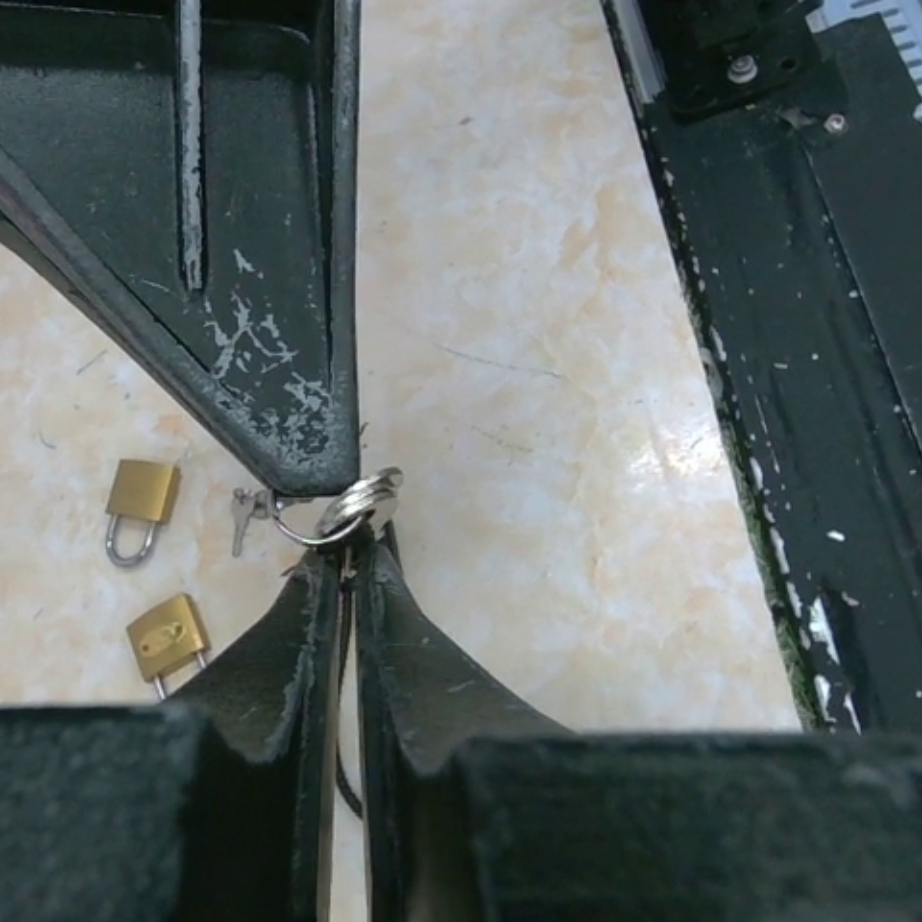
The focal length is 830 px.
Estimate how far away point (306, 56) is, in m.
0.13
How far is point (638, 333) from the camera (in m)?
0.39
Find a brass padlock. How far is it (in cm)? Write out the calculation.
Pixel: (145, 479)
Edge pixels: (125, 565), (151, 461)
Span in pixels = √((151 − 125)² + (565 − 461)²) = 107 px
Physical span ≈ 5.8 cm
Depth = focal length × physical span / span in pixels = 830 × 5.8 / 107 = 45.0 cm
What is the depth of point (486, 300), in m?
0.42
